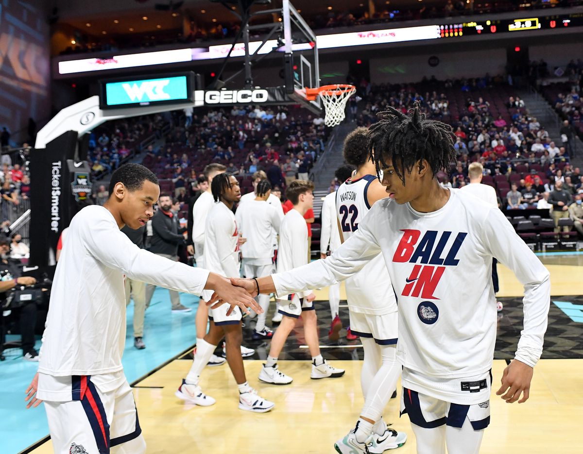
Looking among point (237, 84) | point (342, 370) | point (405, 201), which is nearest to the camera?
point (405, 201)

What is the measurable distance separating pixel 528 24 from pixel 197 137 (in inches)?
568

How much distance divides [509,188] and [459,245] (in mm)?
14146

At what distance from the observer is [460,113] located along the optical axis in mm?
21516

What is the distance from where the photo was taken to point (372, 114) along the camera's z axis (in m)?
22.0

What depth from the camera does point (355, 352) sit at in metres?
5.71

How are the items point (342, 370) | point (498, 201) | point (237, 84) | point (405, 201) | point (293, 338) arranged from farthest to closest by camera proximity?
1. point (498, 201)
2. point (237, 84)
3. point (293, 338)
4. point (342, 370)
5. point (405, 201)

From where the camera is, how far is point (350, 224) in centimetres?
376

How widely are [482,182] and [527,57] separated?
42.5 feet

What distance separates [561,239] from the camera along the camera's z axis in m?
13.5

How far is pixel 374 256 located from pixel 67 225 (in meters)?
5.35

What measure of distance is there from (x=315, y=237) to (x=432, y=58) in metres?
15.2

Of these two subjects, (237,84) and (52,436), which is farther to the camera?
(237,84)

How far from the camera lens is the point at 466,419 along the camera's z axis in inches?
80.4

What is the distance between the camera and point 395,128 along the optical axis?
2.19m

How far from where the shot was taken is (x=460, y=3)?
942 inches

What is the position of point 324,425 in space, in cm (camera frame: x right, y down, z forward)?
(24, 144, 390)

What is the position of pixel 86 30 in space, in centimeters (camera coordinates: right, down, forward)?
(-1046, -1000, 2731)

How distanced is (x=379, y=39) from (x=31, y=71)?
1537 centimetres

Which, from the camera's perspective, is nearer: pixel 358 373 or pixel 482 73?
pixel 358 373

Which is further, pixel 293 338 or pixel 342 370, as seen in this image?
pixel 293 338

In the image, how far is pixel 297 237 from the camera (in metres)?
5.32

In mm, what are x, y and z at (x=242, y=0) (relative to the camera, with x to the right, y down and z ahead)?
(-822, -3811, 9023)
